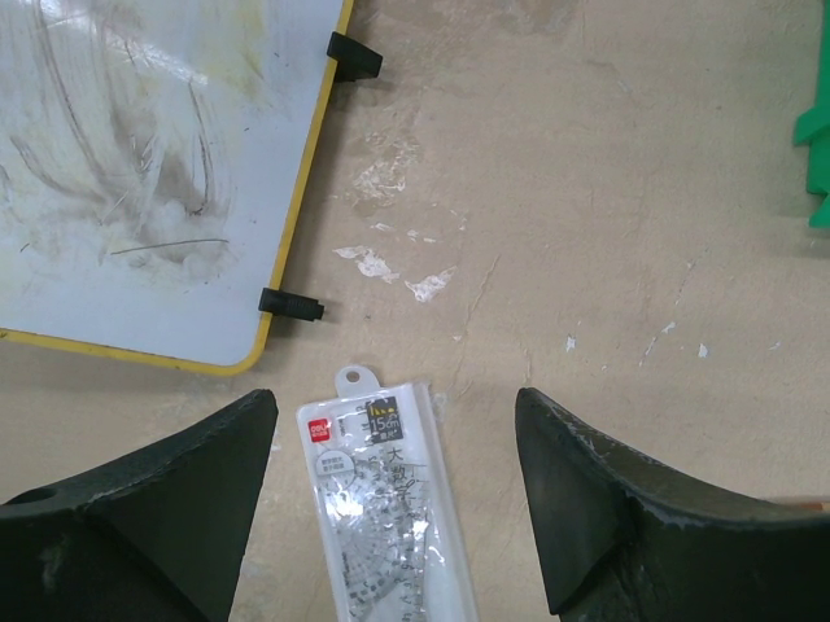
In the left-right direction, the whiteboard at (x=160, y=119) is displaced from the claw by 123 mm left.
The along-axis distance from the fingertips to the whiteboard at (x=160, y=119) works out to 163 mm.
